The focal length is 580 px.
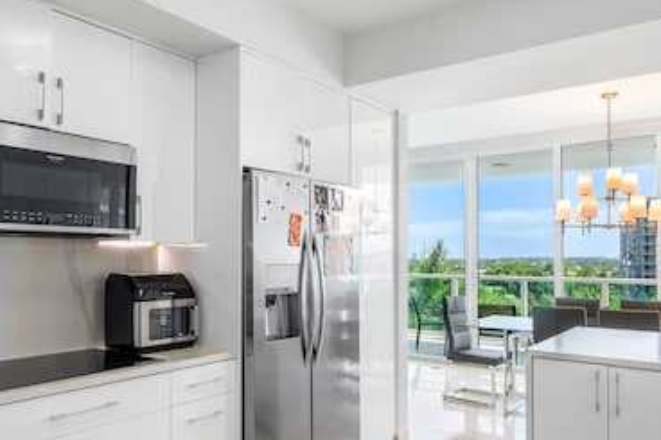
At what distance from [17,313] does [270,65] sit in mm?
1702

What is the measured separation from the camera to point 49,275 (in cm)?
262

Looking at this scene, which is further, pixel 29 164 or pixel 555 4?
pixel 555 4

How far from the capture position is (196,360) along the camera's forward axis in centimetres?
254

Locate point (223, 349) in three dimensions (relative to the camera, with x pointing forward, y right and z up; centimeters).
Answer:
(277, -52, -64)

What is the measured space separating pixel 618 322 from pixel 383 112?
252 cm

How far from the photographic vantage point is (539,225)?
21.8 ft

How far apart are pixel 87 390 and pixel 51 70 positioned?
1279 mm

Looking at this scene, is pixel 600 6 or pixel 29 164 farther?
pixel 600 6

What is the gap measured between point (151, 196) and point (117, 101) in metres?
0.45

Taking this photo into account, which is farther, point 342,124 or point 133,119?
point 342,124

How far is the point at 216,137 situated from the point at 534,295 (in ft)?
16.1

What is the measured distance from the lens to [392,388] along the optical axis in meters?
3.89

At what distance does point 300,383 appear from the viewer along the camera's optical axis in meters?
2.98

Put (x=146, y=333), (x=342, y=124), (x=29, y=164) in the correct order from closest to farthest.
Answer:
(x=29, y=164) → (x=146, y=333) → (x=342, y=124)

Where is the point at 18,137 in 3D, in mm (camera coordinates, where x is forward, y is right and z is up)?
(2180, -1179, 309)

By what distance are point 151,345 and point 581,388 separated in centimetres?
200

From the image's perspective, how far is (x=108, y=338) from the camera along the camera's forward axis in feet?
9.05

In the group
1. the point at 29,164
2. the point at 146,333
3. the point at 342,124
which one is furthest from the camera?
the point at 342,124

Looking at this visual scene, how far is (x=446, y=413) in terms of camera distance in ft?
15.9

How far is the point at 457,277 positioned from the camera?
283 inches

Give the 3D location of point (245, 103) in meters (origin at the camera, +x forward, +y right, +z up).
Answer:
(2.87, -0.42, 0.57)

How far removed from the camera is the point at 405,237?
13.3ft
